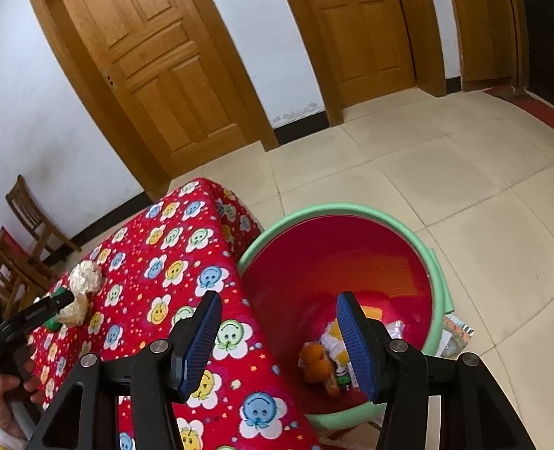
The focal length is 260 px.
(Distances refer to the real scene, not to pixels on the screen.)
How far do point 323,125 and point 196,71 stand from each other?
89.1 centimetres

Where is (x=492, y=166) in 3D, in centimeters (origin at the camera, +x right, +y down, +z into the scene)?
(101.4, -28.6, 86.6)

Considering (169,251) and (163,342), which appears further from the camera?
(169,251)

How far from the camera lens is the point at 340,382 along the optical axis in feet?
1.141

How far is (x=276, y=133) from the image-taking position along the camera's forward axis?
152.5 cm

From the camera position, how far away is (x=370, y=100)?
1.657 m

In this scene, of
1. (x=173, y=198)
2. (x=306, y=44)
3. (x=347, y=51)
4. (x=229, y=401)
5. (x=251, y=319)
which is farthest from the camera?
(x=347, y=51)

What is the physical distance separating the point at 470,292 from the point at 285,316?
2.047 ft

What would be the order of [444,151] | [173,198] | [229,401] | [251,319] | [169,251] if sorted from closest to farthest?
1. [229,401]
2. [251,319]
3. [169,251]
4. [173,198]
5. [444,151]

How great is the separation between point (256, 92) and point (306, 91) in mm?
293

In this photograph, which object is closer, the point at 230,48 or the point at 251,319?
the point at 251,319

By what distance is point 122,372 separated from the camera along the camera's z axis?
0.062 metres

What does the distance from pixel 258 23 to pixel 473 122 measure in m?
1.361

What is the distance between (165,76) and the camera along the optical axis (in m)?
1.326

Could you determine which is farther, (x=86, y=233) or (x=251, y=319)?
(x=86, y=233)

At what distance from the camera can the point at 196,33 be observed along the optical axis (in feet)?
3.835

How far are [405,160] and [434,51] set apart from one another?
3.286 feet

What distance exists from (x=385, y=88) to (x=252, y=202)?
1348mm

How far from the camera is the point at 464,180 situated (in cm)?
88.4

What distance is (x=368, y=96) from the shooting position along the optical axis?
64.31 inches

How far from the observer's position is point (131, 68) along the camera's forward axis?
4.025 feet

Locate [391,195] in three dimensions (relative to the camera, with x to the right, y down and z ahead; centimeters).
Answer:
(47.6, -12.6, 99.0)

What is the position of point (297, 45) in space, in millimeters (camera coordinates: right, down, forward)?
(108, -997, 1159)
